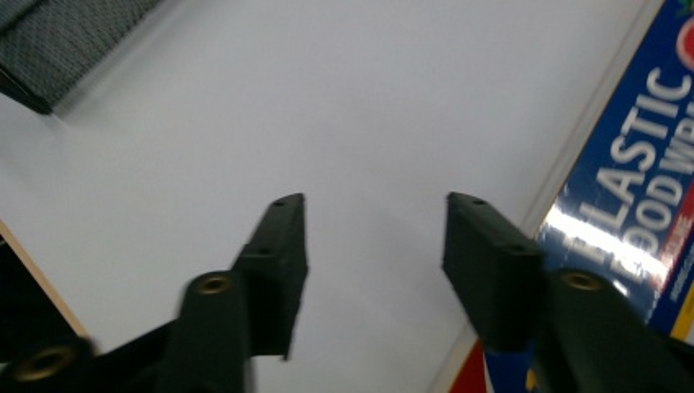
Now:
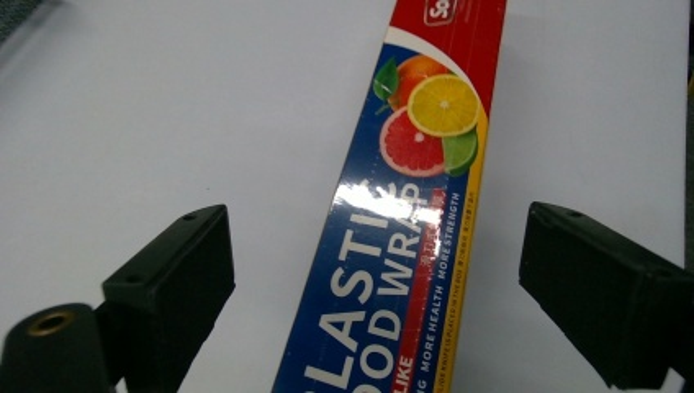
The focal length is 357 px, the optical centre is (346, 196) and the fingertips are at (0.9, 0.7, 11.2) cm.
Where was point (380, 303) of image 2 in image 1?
[661, 172]
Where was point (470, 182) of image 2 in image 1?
out of view
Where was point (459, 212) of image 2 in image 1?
out of view
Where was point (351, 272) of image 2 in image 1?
[633, 141]
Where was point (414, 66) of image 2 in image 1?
out of view
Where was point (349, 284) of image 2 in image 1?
[630, 152]
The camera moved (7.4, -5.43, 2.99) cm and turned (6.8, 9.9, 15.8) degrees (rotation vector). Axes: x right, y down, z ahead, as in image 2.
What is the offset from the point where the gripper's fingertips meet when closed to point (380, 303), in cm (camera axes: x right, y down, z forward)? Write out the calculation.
Match in image 1: (661, 172)
Lens distortion: small
Without the rotation = (661, 172) rotated by (-6.8, -9.9, -15.8) degrees = (552, 148)
Shift in x = 552 - 380 = 172 px
Pixels from centre = 552 - 346 = 206 px
Depth = (focal length × move right - pixels from centre × move ahead) / shift = (357 × 7.4 - 206 × 2.99) / 172 = (2641.8 - 615.94) / 172 = 2025.86 / 172 = 11.8 cm
Right of the camera = (x - centre x) × depth / focal length = (380 - 346) × 11.8 / 357 = 1.1 cm
Down from the camera = (y - centre y) × depth / focal length = (303 - 196) × 11.8 / 357 = 3.5 cm
From the fingertips = (right, down, depth) - fingertips = (1.1, 3.5, 11.8) - (0.9, 0.7, 11.2) = (0.2, 2.8, 0.6) cm
Between the fingers? no
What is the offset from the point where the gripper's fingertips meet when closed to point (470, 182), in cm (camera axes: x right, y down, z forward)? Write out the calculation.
Match in image 1: out of view, so can't triangulate
Estimated depth ≈ 13.0 cm
Right of the camera = (x - centre x) × depth / focal length = (470 - 346) × 13.0 / 357 = 4.5 cm
Down from the camera = (y - centre y) × depth / focal length = (182 - 196) × 13.0 / 357 = -0.5 cm
From the fingertips = (right, down, depth) - fingertips = (4.5, -0.5, 13.0) - (0.9, 0.7, 11.2) = (3.6, -1.2, 1.8) cm
Between the fingers? no
